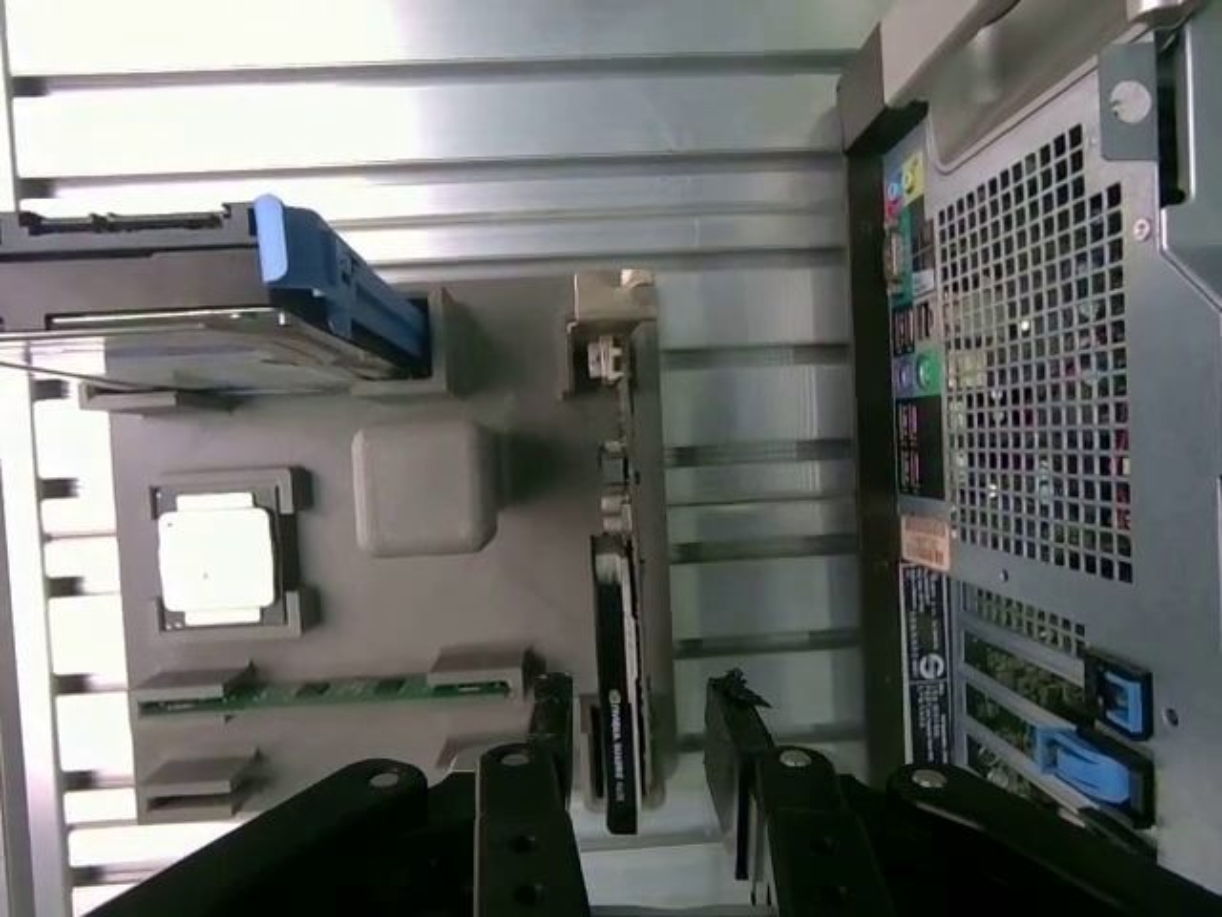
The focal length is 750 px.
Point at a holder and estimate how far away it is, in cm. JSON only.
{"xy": [422, 490], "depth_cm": 15.9}
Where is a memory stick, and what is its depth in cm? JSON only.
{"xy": [327, 692], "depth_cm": 28.3}
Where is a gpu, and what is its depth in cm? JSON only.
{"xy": [621, 677], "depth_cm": 22.7}
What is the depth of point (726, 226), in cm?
30.6
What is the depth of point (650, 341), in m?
0.297
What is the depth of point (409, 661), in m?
0.301
